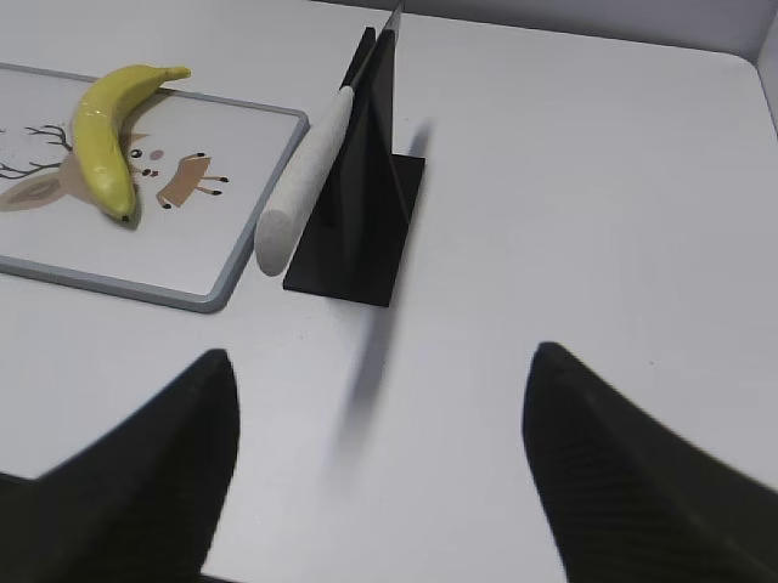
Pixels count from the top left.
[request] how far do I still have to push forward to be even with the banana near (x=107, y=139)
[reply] 370 millimeters
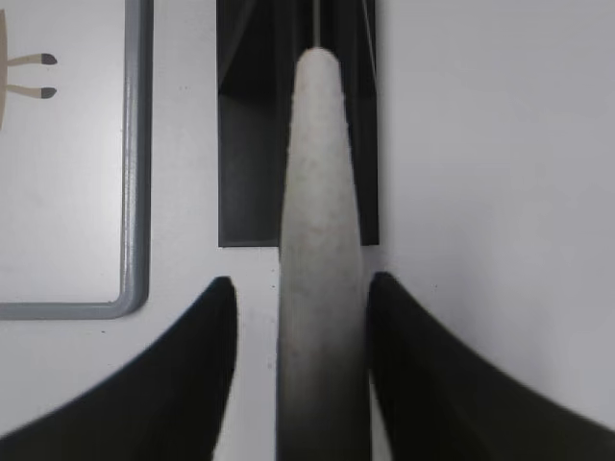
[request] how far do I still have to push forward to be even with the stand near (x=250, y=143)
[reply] 123 millimeters
